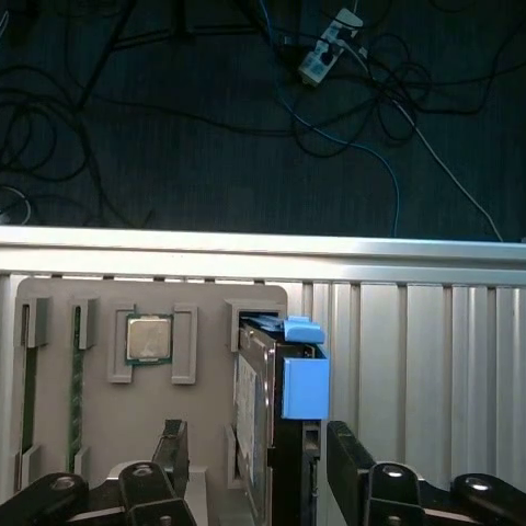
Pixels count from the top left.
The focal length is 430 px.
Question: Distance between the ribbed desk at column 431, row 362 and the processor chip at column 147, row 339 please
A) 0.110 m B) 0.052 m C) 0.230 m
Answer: C)

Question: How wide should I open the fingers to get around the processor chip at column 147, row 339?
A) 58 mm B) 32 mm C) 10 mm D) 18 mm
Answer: B)

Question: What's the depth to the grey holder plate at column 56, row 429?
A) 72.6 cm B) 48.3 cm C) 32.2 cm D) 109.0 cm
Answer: C)

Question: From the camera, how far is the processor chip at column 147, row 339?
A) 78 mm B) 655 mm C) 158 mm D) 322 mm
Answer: D)

